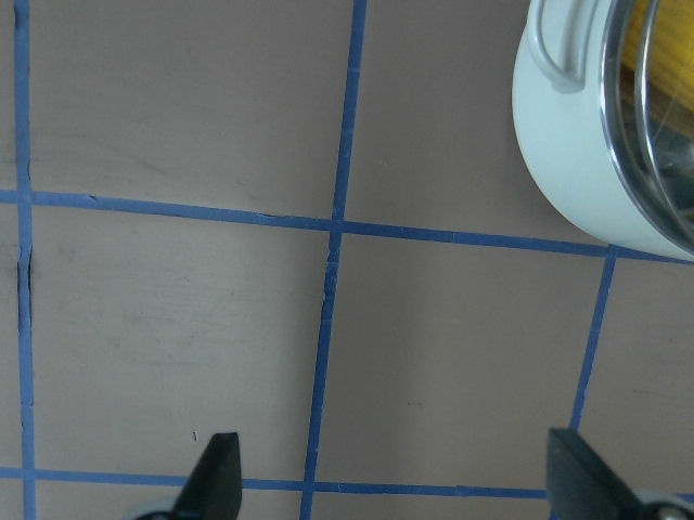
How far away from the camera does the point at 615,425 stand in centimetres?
46.8

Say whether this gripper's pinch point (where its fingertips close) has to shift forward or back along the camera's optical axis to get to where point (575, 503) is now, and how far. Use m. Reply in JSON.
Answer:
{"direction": "back", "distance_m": 0.034}

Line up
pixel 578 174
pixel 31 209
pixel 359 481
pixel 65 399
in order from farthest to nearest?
pixel 359 481, pixel 65 399, pixel 31 209, pixel 578 174

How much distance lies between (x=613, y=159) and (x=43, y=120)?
388 mm

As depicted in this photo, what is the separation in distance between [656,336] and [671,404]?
0.073 metres

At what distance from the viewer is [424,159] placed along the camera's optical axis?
401 millimetres

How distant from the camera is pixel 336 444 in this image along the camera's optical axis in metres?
0.447

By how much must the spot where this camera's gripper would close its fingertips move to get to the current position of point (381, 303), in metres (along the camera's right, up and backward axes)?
(0.013, 0.021, -0.263)

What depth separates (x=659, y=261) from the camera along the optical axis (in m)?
0.438

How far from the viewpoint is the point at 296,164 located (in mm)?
393

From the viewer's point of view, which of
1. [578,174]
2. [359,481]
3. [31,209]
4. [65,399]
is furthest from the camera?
[359,481]

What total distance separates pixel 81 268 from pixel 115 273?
2.6cm

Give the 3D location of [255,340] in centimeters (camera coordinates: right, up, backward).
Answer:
(-8.1, -6.9, -42.0)

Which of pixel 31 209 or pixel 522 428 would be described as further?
pixel 522 428

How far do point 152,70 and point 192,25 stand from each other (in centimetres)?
4.5

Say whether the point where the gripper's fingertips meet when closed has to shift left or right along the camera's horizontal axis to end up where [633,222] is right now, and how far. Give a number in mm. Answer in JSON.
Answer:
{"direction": "right", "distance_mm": 159}

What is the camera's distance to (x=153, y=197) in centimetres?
38.9

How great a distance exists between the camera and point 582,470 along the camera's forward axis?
122 millimetres

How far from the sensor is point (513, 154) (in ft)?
1.335

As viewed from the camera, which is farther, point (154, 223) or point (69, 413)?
point (69, 413)

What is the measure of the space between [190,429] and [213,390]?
0.041 m

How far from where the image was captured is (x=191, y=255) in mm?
401

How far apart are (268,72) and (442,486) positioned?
0.393m

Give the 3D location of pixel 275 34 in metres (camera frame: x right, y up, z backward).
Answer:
(-0.056, 0.167, -0.372)

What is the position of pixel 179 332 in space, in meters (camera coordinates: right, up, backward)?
(-0.142, -0.060, -0.413)

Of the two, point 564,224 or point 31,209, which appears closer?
point 31,209

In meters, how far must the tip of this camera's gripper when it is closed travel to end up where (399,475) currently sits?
0.331
